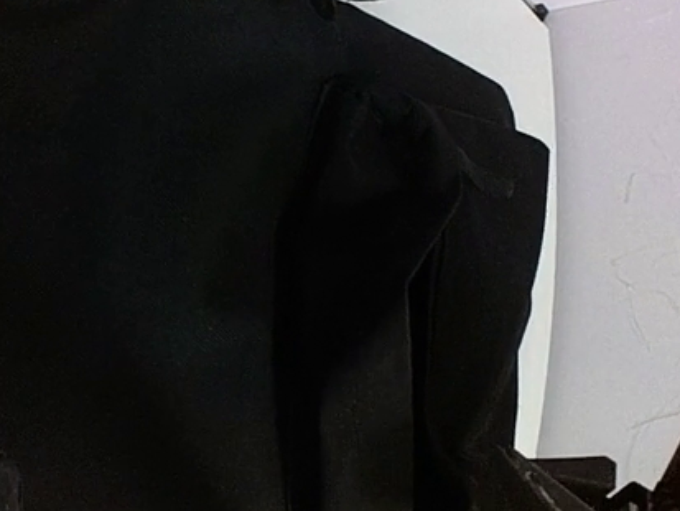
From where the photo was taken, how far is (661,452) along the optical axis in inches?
27.68

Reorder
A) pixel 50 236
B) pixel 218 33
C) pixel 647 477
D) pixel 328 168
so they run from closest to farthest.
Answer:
pixel 50 236 < pixel 218 33 < pixel 328 168 < pixel 647 477

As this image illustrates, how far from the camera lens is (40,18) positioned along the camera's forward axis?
0.411 ft

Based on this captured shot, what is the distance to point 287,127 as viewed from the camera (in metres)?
0.197

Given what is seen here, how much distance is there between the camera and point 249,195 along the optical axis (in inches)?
7.53

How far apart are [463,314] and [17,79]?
0.695 feet

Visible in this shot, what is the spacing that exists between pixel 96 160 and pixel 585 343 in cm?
80.0

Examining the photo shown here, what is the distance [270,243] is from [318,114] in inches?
1.98

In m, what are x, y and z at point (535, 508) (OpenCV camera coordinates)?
(0.033, 0.041, 0.083)

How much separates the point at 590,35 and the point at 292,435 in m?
0.838

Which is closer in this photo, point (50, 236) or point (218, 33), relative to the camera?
point (50, 236)

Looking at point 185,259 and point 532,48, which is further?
point 532,48

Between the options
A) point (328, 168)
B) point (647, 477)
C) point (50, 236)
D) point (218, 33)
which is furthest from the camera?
point (647, 477)

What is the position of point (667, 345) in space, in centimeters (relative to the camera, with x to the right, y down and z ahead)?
(47.4, 13.7, 71.6)

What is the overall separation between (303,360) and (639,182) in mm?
726

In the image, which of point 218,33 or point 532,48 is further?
point 532,48

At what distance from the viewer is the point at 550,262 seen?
80.1cm

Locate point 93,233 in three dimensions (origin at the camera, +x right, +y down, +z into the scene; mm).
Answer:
(-70, -6, 148)

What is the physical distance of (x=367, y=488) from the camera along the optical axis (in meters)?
0.228

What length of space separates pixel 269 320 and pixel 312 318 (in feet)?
0.052

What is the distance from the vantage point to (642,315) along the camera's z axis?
74.1 centimetres

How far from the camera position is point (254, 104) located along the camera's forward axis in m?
0.186

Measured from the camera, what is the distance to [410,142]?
0.204 metres
